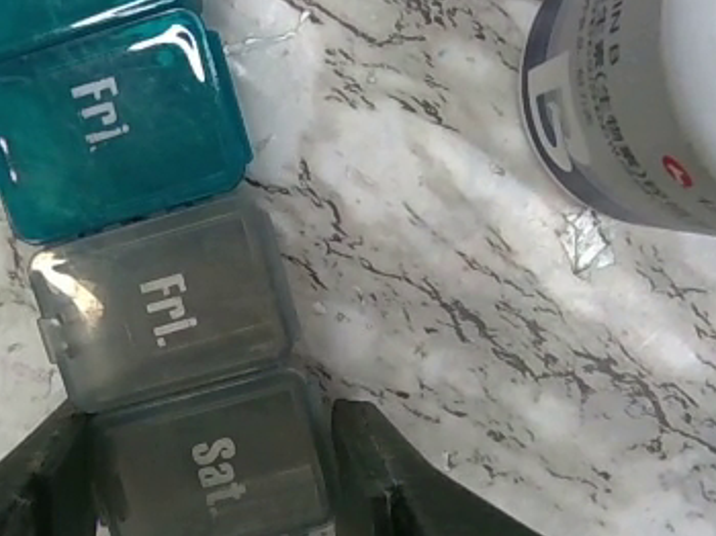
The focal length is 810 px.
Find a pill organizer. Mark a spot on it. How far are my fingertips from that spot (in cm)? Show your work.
Where the fingertips would meet: pixel (220, 413), depth: about 14.9 cm
Pill organizer: pixel (215, 469), depth: about 13.0 cm
Ahead = object depth - fingertip depth = 13.0 - 14.9 = -1.9 cm
Right of the fingertips: about 0.0 cm
Down from the fingertips: about 0.7 cm
Total distance = sqrt(ahead^2 + right^2 + down^2) = sqrt((-1.9)^2 + 0.0^2 + 0.7^2) = 2.0 cm
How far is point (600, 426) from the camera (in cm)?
15.0
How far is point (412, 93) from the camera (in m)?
0.14
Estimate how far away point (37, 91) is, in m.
0.12
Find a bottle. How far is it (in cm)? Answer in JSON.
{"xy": [714, 64], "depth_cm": 7.7}
